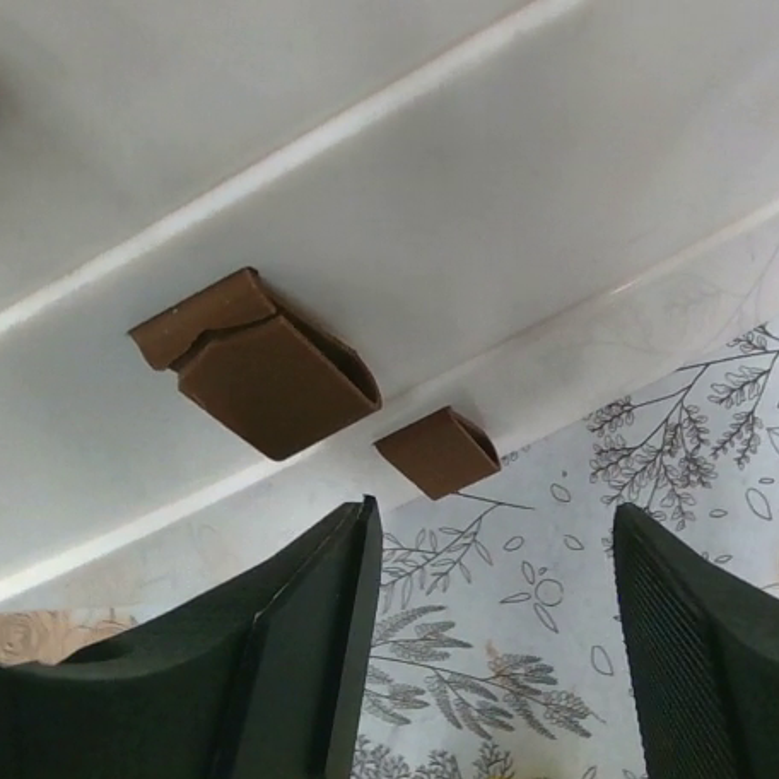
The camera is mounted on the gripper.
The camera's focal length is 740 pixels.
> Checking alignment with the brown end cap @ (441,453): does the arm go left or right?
Left
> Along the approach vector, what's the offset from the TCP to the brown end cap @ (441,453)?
Around 0.03 m
